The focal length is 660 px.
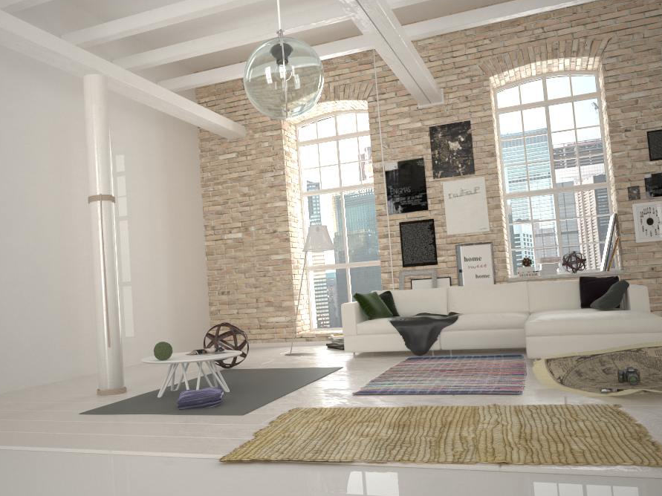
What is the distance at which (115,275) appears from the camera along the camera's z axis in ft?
20.4

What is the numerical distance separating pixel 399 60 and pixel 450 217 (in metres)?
2.75

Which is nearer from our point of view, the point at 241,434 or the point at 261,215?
the point at 241,434

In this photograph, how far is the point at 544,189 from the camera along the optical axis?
10.2m

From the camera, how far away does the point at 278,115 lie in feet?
13.3

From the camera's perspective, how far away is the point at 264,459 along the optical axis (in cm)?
338

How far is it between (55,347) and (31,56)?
3.28 meters

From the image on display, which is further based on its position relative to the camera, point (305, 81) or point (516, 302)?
point (516, 302)

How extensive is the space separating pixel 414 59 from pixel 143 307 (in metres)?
4.92

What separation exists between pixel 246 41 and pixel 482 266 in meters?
4.54

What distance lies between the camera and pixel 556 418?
4.07 m

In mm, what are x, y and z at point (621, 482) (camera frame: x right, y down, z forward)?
(1184, 964, 2876)

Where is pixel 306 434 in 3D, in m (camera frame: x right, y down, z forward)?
(-0.15, 1.10, 3.93)

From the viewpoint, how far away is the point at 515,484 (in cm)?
289

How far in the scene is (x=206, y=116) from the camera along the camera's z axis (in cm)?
965

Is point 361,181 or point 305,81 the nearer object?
point 305,81

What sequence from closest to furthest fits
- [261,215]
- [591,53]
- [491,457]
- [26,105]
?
[491,457] < [26,105] < [591,53] < [261,215]

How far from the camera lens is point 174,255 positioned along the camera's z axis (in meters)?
10.1

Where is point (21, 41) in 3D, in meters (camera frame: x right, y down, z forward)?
(-3.03, -2.04, 6.22)

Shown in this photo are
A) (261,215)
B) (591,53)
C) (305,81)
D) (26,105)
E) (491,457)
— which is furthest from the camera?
(261,215)

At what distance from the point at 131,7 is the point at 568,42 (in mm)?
5944

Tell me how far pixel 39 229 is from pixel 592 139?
771 centimetres

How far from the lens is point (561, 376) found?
5357 millimetres
